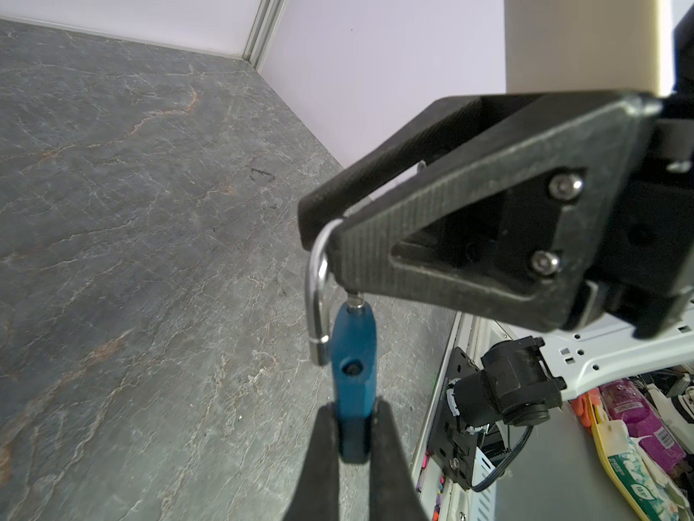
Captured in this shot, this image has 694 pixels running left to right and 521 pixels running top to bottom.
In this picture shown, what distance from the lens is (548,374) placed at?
13.41 inches

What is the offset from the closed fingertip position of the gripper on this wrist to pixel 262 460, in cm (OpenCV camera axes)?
(-7.4, 11.6, 16.8)

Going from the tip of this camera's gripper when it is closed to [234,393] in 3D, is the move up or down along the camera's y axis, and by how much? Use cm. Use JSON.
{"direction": "down", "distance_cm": 6.7}

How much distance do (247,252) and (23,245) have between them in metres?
0.19

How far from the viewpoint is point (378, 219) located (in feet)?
0.24

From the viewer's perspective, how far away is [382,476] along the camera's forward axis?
0.216ft

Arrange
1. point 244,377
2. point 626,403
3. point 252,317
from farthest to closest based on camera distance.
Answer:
point 626,403
point 252,317
point 244,377

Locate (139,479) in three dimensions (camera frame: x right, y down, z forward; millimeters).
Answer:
(-149, 147, 212)

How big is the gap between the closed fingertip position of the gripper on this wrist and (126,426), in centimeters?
22.1

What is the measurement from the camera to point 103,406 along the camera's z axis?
22.2 cm

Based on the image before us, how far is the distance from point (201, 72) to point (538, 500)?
0.86 meters

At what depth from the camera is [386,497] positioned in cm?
6.1

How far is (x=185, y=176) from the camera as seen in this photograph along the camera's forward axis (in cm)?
38.4

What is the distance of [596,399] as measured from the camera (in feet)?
2.21

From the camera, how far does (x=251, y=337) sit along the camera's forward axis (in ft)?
1.04

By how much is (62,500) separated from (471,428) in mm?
426

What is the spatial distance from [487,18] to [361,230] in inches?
24.79

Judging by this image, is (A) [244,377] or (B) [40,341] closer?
(B) [40,341]

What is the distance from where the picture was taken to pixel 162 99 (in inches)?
17.24

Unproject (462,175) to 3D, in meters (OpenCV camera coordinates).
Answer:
(0.028, -0.019, 0.071)

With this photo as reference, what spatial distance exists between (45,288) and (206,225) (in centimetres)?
15.5

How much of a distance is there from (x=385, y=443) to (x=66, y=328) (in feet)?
0.92

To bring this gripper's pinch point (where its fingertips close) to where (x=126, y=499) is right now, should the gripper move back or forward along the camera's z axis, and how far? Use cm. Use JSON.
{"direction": "forward", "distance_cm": 10.9}

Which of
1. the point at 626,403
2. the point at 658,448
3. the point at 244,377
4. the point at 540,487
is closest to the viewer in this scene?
the point at 244,377

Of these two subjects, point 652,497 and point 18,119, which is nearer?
point 18,119

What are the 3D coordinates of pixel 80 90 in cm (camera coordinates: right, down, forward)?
(-33.1, -19.8, 36.3)

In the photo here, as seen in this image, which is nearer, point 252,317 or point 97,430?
point 97,430
